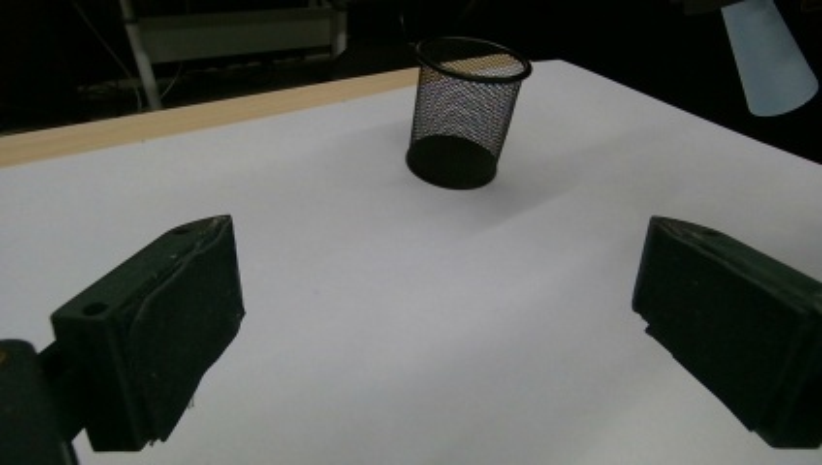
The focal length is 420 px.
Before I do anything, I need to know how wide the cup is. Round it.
roughly 8 centimeters
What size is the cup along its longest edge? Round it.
roughly 13 centimeters
